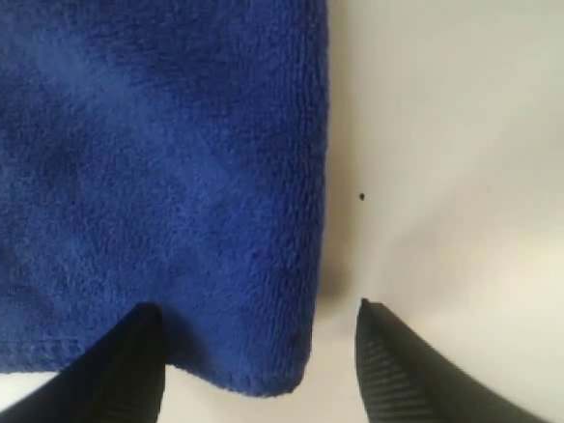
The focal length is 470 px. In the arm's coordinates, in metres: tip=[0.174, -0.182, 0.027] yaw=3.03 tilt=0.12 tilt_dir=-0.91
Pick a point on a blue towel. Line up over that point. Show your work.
Blue towel: at (135, 142)
Where the gripper would land: (259, 337)
Error right in the image: about -0.031 m
Error up in the image: about 0.048 m
Image right, in the arm's axes = (cos(yaw), sin(yaw)) = (cos(3.03), sin(3.03)) = (-0.994, 0.111)
Image up, in the arm's axes = (-sin(yaw), cos(yaw)) = (-0.111, -0.994)
Move = error right * image right + error up * image up = -0.031 * (-0.994, 0.111) + 0.048 * (-0.111, -0.994) = (0.025, -0.051) m
Goal = tip + move = (0.174, -0.182) + (0.025, -0.051) = (0.199, -0.233) m
Distance to move = sqrt(0.025^2 + (-0.051)^2) = 0.057 m
Lined up before the move (within 0.02 m)? 0.057 >= 0.02, so no
